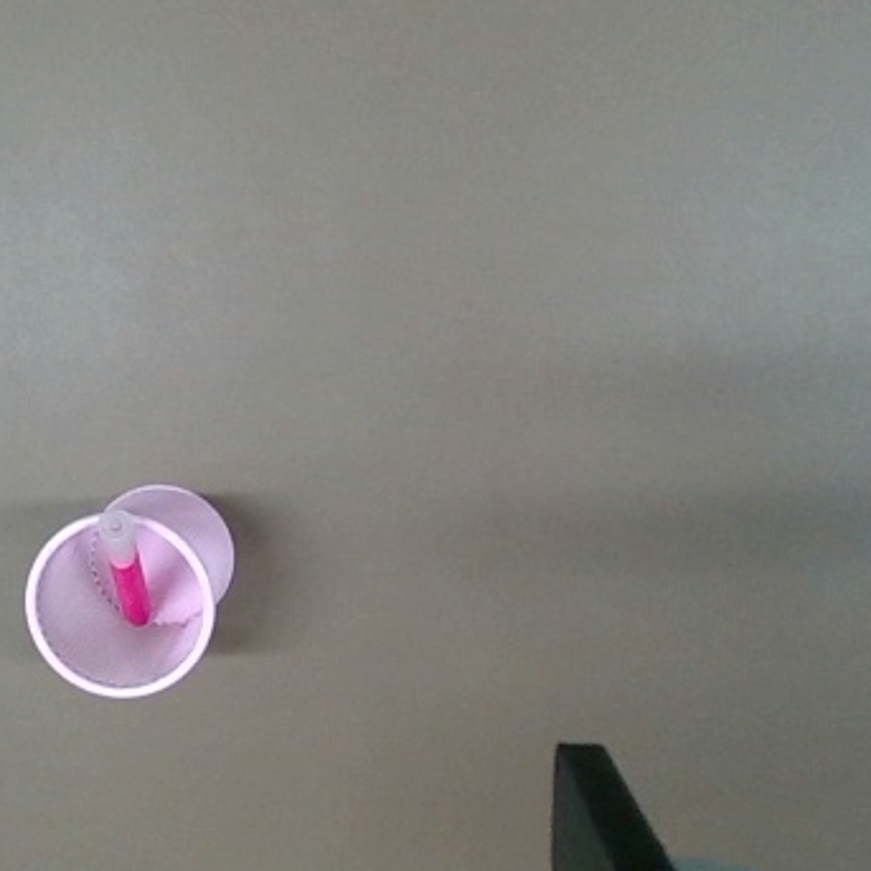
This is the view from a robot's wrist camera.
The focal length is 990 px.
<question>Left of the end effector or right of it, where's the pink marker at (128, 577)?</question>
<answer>Left</answer>
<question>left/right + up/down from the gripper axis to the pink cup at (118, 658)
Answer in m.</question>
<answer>Left: 0.098 m, down: 0.086 m</answer>
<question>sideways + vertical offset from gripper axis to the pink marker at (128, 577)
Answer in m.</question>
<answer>Left: 0.089 m, down: 0.040 m</answer>
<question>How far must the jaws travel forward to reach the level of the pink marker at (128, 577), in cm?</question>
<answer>32.2 cm</answer>
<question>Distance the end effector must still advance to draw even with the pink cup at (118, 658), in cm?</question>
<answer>33.6 cm</answer>
